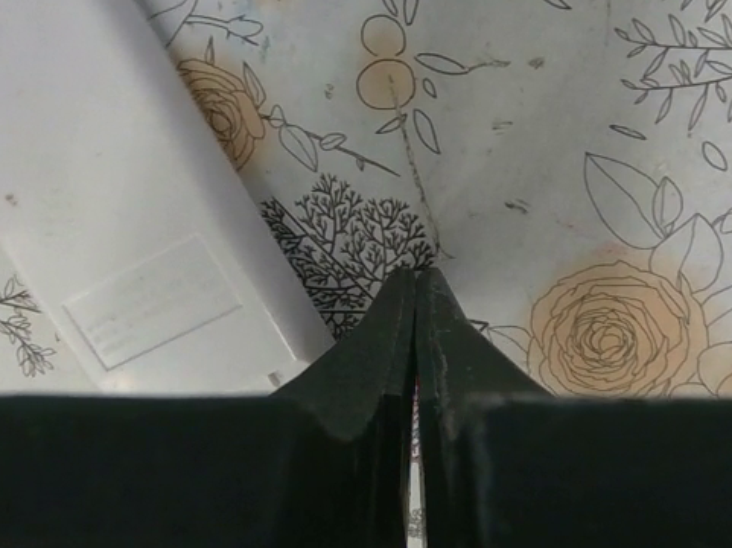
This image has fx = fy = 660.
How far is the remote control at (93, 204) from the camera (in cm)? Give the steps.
Actual span ≈ 5.3 cm
Endpoints: (10, 259), (210, 129)
Apparent span = √((210 - 10)² + (259 - 129)²) = 239 px
Distance = focal length · actual span / apparent span = 660 · 5.3 / 239 = 14.6 cm
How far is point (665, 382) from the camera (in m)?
0.153
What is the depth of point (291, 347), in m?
0.141
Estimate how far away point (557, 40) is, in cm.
13.6
